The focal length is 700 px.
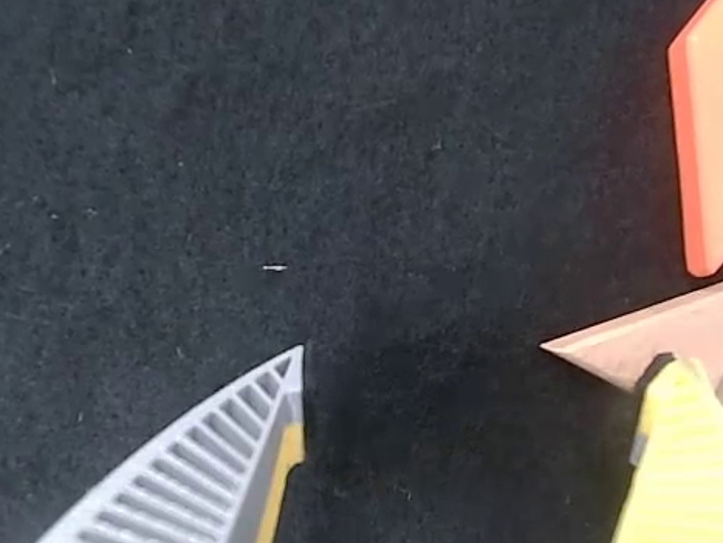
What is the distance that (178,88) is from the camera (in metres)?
0.140

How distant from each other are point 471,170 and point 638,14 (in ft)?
0.158

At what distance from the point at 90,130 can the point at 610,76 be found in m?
0.107

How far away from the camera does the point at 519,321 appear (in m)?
0.147

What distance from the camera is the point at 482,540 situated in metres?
0.147

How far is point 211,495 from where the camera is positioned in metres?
0.090

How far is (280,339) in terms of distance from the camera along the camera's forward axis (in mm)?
143

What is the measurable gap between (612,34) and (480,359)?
7.3 centimetres

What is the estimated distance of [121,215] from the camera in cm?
14.0

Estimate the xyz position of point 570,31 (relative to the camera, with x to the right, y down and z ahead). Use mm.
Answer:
(43, -50, 147)

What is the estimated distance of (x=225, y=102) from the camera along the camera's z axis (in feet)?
0.463

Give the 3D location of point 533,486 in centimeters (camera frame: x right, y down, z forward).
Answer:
(3.5, 4.4, 14.8)

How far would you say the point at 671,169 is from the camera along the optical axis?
149 mm

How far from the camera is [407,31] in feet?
0.474

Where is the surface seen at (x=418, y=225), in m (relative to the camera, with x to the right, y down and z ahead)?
(0.012, -0.010, 0.145)

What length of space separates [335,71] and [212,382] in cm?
6.8

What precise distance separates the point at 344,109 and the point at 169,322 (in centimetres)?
5.6

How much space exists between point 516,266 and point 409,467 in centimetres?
4.7
